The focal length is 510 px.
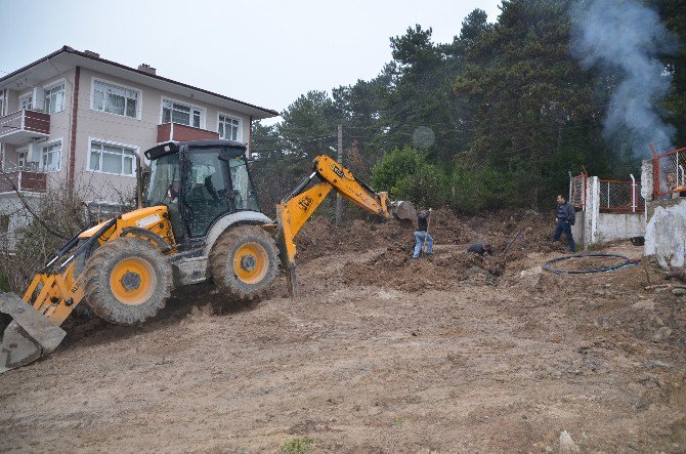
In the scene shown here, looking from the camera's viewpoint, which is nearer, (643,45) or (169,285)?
(169,285)

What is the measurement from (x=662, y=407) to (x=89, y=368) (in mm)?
6419

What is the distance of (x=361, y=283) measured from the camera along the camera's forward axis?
11.4 m

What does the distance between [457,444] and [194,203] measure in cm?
635

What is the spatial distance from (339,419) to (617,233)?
13.3m

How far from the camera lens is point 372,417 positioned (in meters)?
4.45

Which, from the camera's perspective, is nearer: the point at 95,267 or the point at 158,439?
the point at 158,439

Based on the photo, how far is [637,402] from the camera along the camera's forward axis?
449 cm

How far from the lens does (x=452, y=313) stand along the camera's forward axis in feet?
29.4

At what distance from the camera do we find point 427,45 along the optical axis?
36906mm

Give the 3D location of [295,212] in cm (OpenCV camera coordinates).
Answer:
(-96, -29, 1035)

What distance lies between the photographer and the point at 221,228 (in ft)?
29.1

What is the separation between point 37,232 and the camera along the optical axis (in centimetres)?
1173

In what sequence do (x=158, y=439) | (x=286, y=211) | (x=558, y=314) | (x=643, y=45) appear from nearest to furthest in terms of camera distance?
(x=158, y=439), (x=558, y=314), (x=286, y=211), (x=643, y=45)

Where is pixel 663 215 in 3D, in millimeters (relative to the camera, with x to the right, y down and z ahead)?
(6083, -213, 9734)

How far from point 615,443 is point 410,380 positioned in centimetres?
204

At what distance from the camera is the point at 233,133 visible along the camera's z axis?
90.5ft

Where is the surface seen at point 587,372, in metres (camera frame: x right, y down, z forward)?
(2.53, 1.51, 5.33)

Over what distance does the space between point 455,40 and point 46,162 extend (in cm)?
3244

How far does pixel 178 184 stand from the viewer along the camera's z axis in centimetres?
865

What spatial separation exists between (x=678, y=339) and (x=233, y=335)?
603 centimetres

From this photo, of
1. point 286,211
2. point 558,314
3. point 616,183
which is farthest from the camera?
point 616,183
